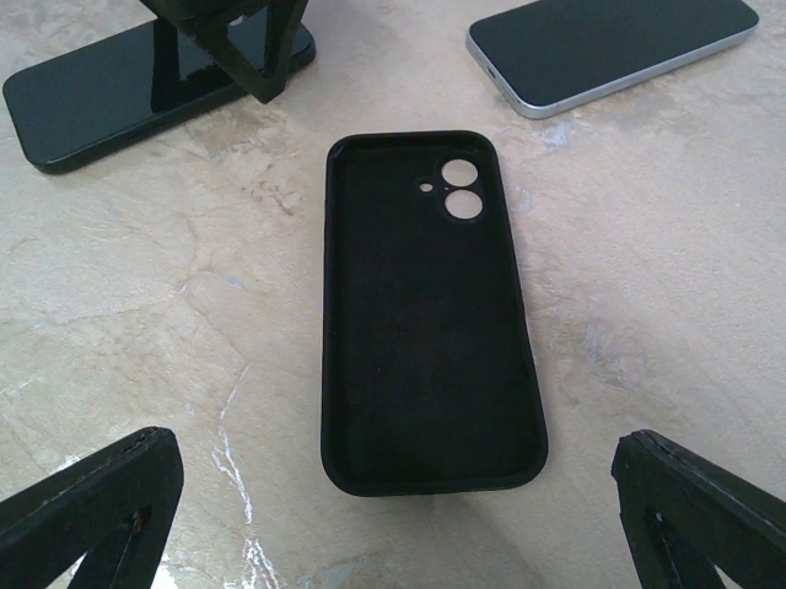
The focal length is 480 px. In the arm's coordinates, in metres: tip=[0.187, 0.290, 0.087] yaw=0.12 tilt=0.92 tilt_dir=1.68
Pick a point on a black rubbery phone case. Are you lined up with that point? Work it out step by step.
Black rubbery phone case: pixel (432, 410)
Where the gripper would land if lowered vertically: (392, 489)
Error right in the picture ≈ 0.014 m
Error up in the picture ≈ 0.026 m
Picture right, in the arm's axes = (cos(yaw), sin(yaw)) = (cos(0.12), sin(0.12)) = (0.993, 0.120)
Picture up, in the arm's axes = (-sin(yaw), cos(yaw)) = (-0.120, 0.993)
Move = error right · picture right + error up · picture up = 0.014 · (0.993, 0.120) + 0.026 · (-0.120, 0.993) = (0.011, 0.027) m
Target = tip + move = (0.187, 0.290) + (0.011, 0.027) = (0.198, 0.317) m
Length of the move = √(0.011² + 0.027²) = 0.029 m
Lined up (within 0.02 m)? 0.029 ≥ 0.02, so no
